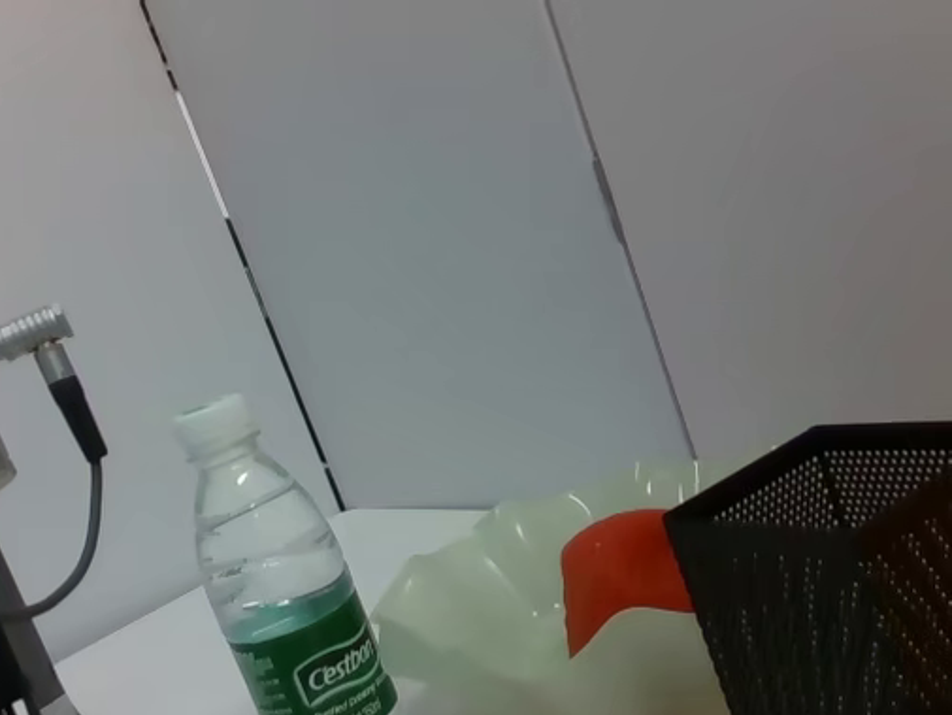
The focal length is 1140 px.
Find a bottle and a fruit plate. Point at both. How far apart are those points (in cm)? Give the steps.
Bottle: at (298, 632), depth ≈ 46.5 cm
Fruit plate: at (491, 621), depth ≈ 56.4 cm
Gap in the image plane ≈ 9.0 cm
Depth gap = 56.4 - 46.5 = 9.9 cm
Total distance = sqrt(gap in the image plane^2 + depth gap^2) = sqrt(9.0^2 + 9.9^2) = 13.4 cm
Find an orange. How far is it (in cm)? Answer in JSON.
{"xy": [624, 565], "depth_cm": 45.9}
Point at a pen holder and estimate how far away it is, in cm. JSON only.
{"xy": [856, 642], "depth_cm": 30.0}
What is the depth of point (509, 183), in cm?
68.9
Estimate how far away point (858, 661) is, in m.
0.302
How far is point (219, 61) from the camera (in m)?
0.878
